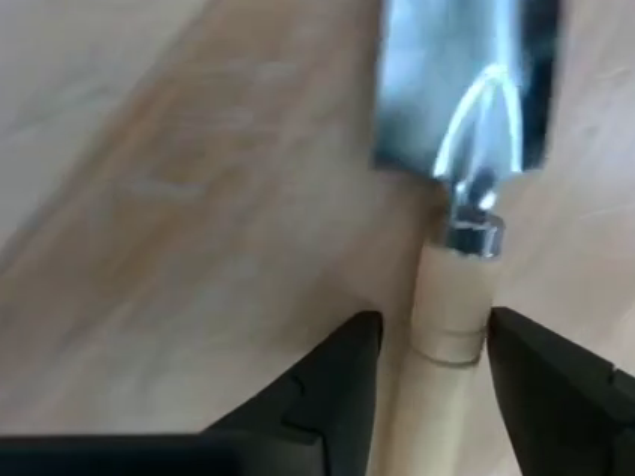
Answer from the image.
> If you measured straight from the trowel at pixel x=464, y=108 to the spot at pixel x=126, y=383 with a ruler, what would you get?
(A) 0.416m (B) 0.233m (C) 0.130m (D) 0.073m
D
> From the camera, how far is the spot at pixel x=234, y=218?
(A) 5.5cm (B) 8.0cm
B
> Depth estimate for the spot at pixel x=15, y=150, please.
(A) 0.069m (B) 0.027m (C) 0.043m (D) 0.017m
A
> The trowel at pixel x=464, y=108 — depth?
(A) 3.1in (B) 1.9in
A
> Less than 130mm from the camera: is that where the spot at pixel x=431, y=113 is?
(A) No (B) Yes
B
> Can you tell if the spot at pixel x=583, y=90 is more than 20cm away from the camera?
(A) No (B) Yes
A
